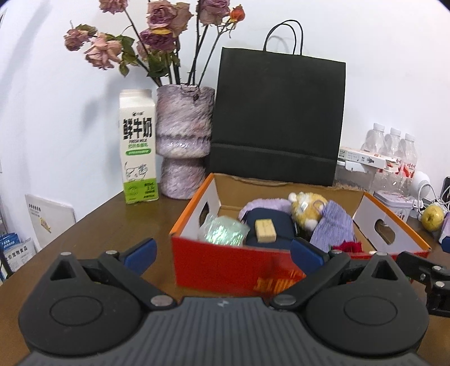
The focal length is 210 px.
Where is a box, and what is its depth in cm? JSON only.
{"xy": [225, 265], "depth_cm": 19.0}
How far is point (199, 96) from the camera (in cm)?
37.8
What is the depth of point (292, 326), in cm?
4.6
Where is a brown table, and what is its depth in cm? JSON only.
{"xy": [112, 225], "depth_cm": 32.2}
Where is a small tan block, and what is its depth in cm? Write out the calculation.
Location: (265, 231)
Opposite edges: (255, 232), (275, 229)
Span in pixels = sqrt((275 - 255)^2 + (232 - 229)^2) = 20 px
Physical span: about 2.4 cm
Depth = focal length * physical span / span in pixels = 210 * 2.4 / 20 = 25.2 cm
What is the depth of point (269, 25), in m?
0.399
